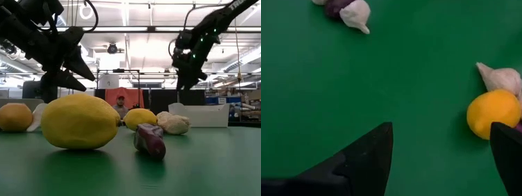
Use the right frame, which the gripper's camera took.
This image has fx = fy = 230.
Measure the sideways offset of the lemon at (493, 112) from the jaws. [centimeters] Best guess: 5.8 cm right.
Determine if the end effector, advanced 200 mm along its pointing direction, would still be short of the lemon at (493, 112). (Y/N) N.
